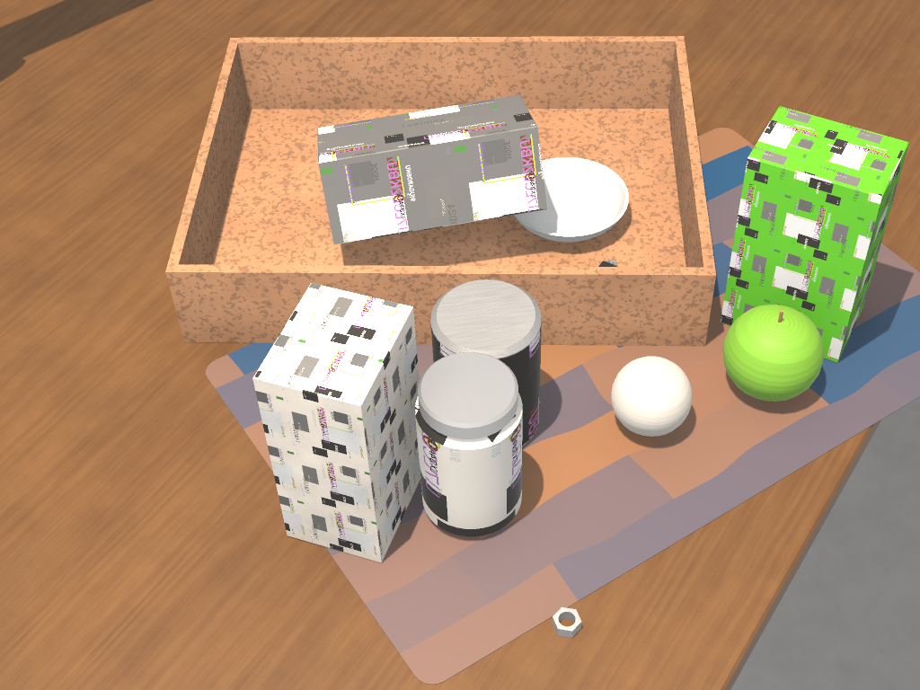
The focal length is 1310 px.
Guess how far the bowl @ <577, 200> is from the lens. No need to be exact. Answer: 1104 millimetres
the camera and the ball @ <651, 396> less than 400 millimetres apart? Answer: nope
Between the nut @ <567, 614> and the surface at <231, 96>, which is further from where the shot was taken? Answer: the surface at <231, 96>
Estimate the distance that separates the nut @ <567, 614> and the box @ <430, 169>. No need to be exact. Answer: 355 millimetres
